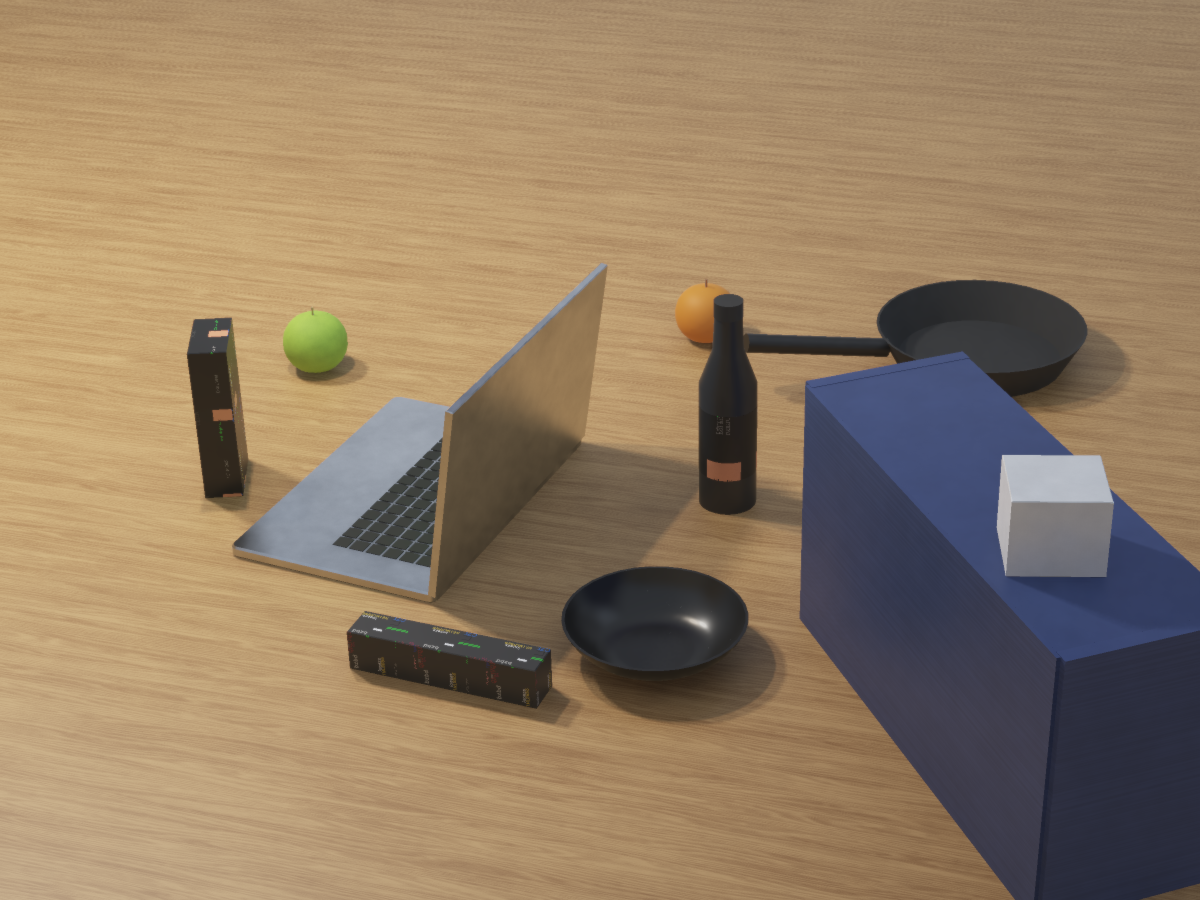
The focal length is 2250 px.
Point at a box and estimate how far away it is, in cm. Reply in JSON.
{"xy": [218, 407], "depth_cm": 232.5}
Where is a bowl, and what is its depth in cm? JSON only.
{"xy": [655, 622], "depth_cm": 214.8}
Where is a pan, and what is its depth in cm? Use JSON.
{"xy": [966, 320], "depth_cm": 269.1}
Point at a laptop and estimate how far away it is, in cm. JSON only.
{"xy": [482, 473], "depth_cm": 219.5}
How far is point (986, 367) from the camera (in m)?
2.585
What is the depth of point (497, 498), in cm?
226.0
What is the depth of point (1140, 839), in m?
1.764
